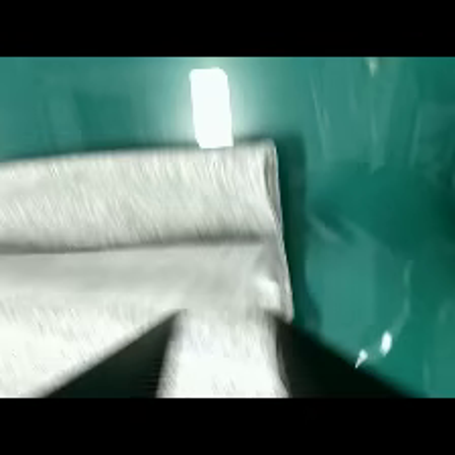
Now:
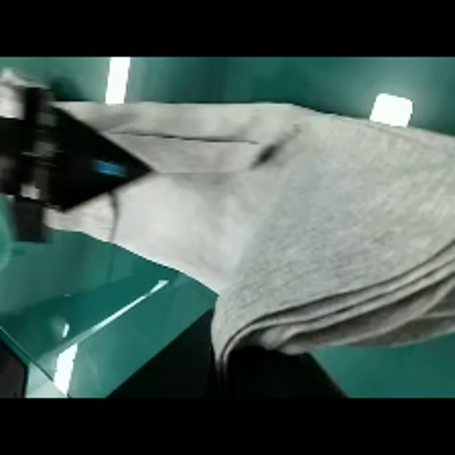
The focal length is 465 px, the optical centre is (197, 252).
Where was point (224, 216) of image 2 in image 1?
out of view
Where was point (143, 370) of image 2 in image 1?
on the gripper
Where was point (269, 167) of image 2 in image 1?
out of view
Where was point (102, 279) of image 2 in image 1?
out of view
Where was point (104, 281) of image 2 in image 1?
out of view
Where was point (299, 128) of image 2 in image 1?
out of view
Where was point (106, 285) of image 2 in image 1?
out of view
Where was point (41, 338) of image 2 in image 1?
out of view
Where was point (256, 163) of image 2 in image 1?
out of view
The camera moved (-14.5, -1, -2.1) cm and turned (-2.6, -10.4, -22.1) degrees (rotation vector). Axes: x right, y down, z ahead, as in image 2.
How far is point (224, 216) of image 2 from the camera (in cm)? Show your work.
In image 1: out of view, so can't triangulate
Estimated depth: about 40.6 cm
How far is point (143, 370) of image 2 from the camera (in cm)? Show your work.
In image 1: it moves with the camera, so can't triangulate
Estimated depth: about 11.7 cm
